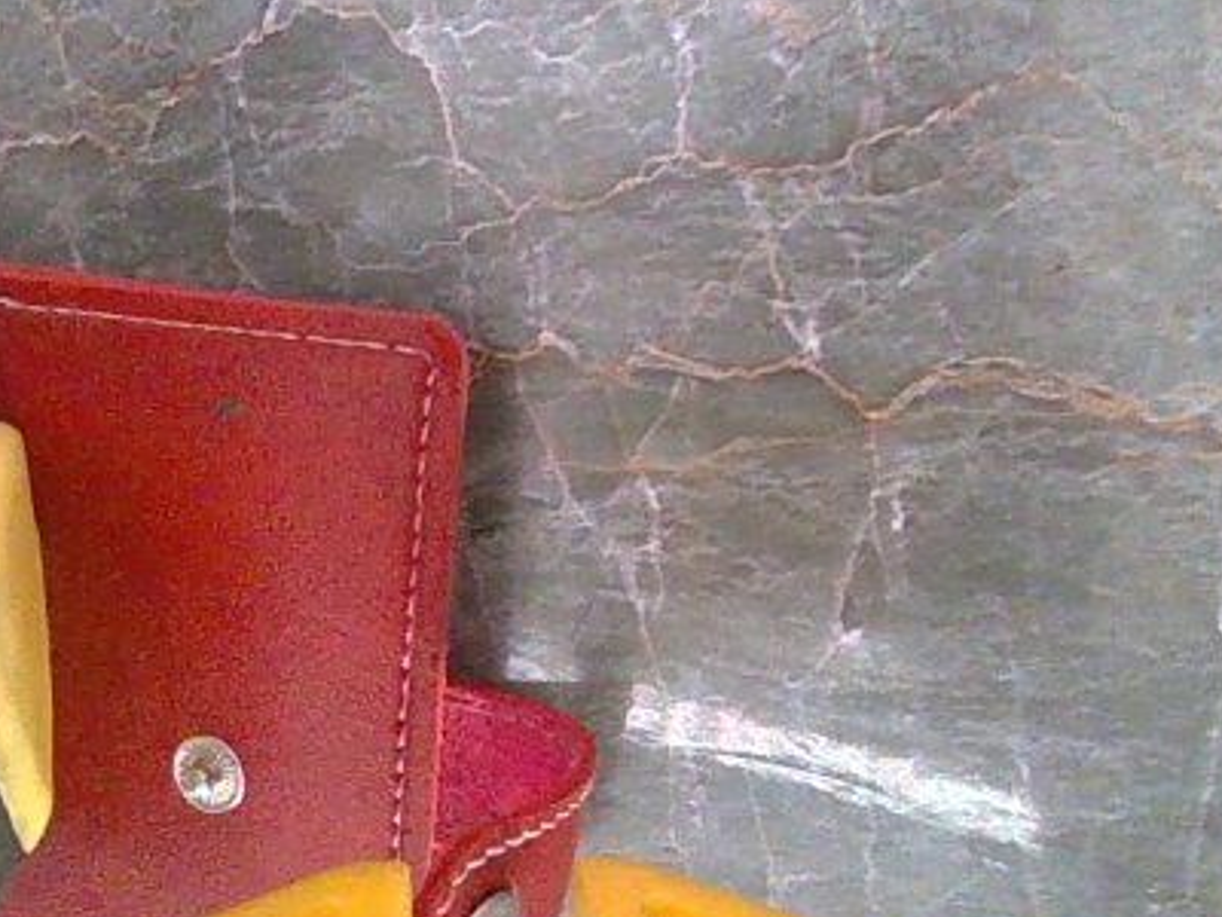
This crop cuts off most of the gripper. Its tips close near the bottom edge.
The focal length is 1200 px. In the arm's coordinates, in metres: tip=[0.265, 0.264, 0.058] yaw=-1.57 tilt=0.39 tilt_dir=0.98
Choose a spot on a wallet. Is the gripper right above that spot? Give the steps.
Wallet: pixel (239, 456)
Spot straight below the gripper: (611, 698)
Offset right in the picture: about -0.036 m
Offset up in the picture: about 0.029 m
Picture right, in the arm's axes = (cos(yaw), sin(yaw)) = (cos(-1.57), sin(-1.57)) = (0.001, -1.000)
Picture up, in the arm's axes = (-sin(yaw), cos(yaw)) = (1.000, 0.001)
Move = offset right * picture right + offset up * picture up = -0.036 * (0.001, -1.000) + 0.029 * (1.000, 0.001) = (0.029, 0.036) m
Target = tip + move = (0.265, 0.264) + (0.029, 0.036) = (0.294, 0.300) m
Length of the move = sqrt(0.029^2 + 0.036^2) = 0.046 m
Lined up (within 0.02 m)? 0.046 >= 0.02, so no
